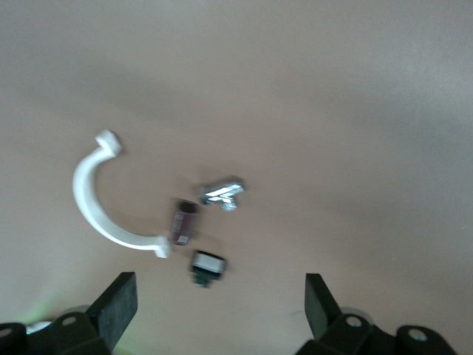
**Question:** Identify the one nearer the gripper fingertips: the white curved clip @ (86, 198) or the dark brown block @ (182, 222).
**Answer:** dark brown block

